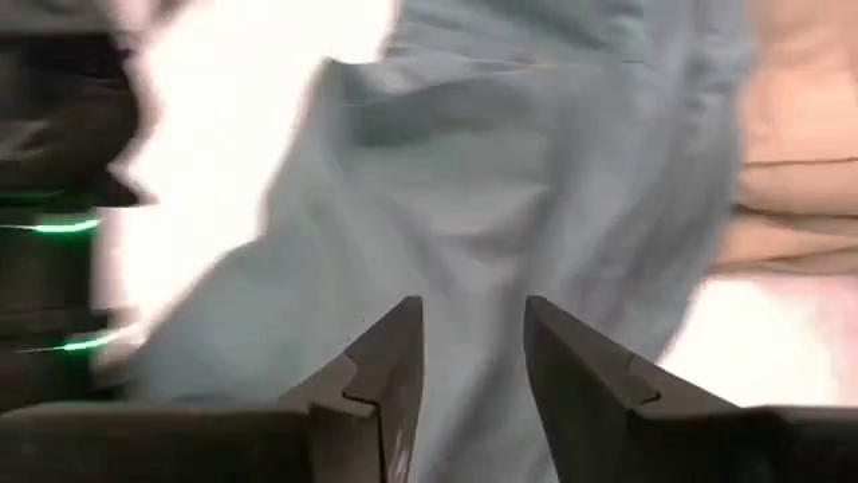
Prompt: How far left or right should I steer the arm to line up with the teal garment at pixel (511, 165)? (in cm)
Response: right: 3.5 centimeters

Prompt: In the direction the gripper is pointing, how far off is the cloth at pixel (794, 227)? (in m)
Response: 0.117 meters

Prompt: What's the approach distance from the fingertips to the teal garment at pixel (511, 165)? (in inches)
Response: 5.9 inches

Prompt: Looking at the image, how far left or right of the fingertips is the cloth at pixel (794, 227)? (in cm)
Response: right: 17.9 centimeters

